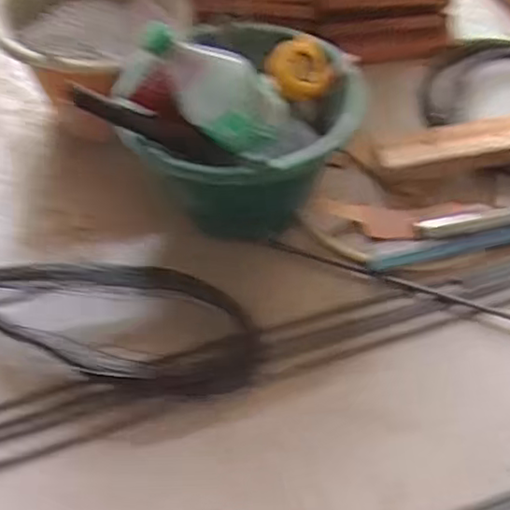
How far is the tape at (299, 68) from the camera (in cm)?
76.6
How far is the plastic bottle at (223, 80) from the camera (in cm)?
66.3
